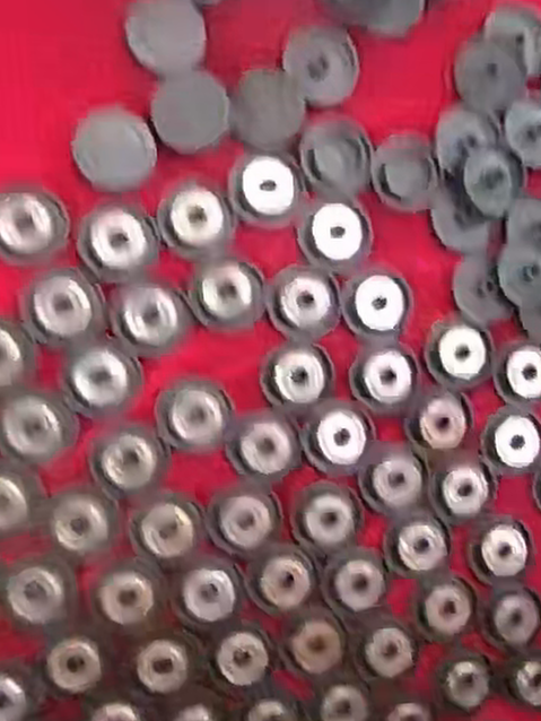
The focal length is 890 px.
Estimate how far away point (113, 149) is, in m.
0.373
